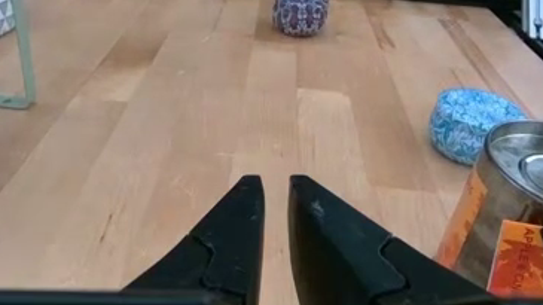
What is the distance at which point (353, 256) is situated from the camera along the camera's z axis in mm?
71

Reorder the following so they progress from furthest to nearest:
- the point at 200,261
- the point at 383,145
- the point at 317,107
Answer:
the point at 317,107 > the point at 383,145 > the point at 200,261

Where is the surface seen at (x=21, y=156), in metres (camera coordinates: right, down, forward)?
(-0.178, 0.004, 0.328)

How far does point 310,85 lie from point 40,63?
10.28 inches

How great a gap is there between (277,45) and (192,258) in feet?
1.592

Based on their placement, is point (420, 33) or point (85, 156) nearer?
point (85, 156)

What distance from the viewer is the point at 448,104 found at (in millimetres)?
380

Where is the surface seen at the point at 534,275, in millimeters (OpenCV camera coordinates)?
(110, 51, 218)

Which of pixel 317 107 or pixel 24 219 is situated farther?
pixel 317 107

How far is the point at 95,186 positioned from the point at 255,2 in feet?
1.366

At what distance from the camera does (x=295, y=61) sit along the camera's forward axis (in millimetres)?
505

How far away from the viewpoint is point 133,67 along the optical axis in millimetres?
453

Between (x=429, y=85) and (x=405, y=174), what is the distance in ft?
0.531

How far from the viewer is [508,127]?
248mm

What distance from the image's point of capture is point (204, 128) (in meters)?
0.383

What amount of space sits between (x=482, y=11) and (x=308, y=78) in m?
0.385

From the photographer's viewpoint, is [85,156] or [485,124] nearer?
[85,156]

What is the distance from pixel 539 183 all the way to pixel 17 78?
40.4 cm

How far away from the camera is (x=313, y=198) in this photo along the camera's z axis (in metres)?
0.093

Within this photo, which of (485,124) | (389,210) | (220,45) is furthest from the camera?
(220,45)

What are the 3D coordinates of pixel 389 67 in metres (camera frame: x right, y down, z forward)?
(0.123, -0.090, 0.515)

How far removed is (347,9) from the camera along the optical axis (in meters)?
0.661

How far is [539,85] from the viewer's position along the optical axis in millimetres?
521
